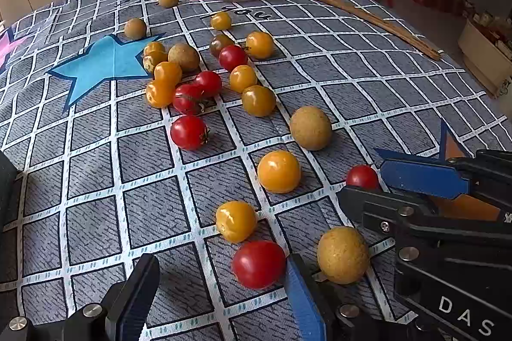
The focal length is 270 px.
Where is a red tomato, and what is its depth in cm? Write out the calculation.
Position in the image: (258, 264)
Edges: (231, 264), (285, 264)
Span in pixels = 285 - 231 = 54 px
Physical span ~ 2.4 cm
Distance = focal length * physical span / span in pixels = 270 * 2.4 / 54 = 12.0 cm
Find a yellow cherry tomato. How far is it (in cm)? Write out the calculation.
Position in the image: (237, 221)
Edges: (217, 227), (255, 214)
Span in pixels = sqrt((255 - 217)**2 + (227 - 214)**2) = 40 px
Physical span ~ 1.9 cm
Distance = focal length * physical span / span in pixels = 270 * 1.9 / 40 = 12.8 cm
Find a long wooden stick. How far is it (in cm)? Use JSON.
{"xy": [340, 3], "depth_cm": 28.1}
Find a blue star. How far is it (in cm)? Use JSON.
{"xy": [107, 60], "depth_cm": 23.2}
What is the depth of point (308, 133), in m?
0.15
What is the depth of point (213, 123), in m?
0.17
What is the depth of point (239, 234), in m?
0.12
